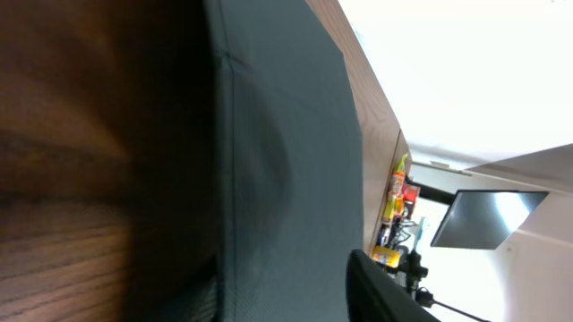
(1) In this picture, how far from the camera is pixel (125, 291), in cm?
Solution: about 11.5cm
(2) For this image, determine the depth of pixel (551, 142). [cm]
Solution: about 66.5cm
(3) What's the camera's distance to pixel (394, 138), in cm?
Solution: about 82.6cm
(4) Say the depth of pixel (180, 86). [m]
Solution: about 0.115m
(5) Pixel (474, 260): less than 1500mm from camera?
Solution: nope
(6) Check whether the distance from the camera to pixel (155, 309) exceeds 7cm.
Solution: yep
